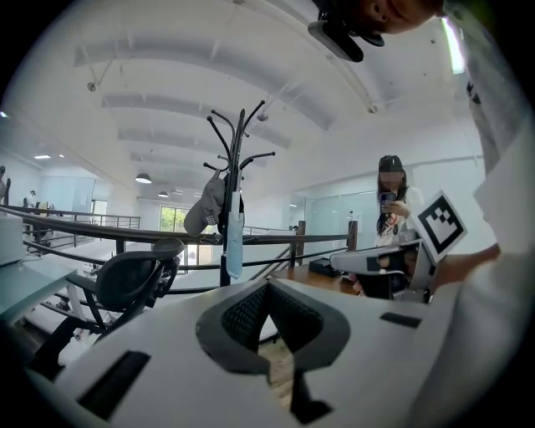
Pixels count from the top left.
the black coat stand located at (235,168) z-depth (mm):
549
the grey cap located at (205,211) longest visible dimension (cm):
25.1
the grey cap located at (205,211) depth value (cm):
45.7
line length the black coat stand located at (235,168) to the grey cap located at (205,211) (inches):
9.5
